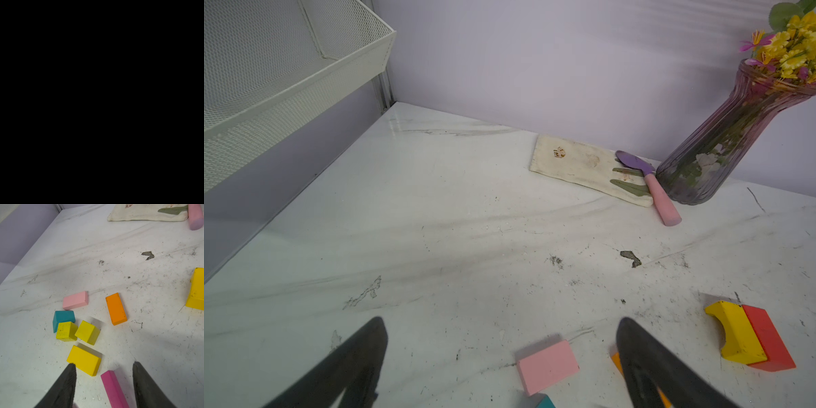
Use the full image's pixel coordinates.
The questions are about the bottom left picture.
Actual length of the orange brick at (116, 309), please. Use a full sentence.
The maximum extent of the orange brick at (116, 309) is roughly 2.3 in.
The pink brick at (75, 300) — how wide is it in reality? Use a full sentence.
A grasp on the pink brick at (75, 300) requires a jaw opening of about 1.3 in.
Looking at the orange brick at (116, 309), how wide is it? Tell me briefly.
The width of the orange brick at (116, 309) is 1.1 in.
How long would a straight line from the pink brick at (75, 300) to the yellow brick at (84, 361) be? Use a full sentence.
The actual distance between the pink brick at (75, 300) and the yellow brick at (84, 361) is close to 4.9 in.
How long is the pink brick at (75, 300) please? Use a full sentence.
Measured along its longest side, the pink brick at (75, 300) is about 2.5 in.
